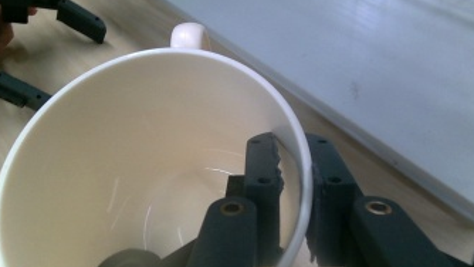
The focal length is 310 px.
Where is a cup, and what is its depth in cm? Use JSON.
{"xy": [127, 152], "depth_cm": 15.7}
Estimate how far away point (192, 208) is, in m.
0.176
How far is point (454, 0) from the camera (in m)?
0.233
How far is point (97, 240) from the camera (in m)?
0.135
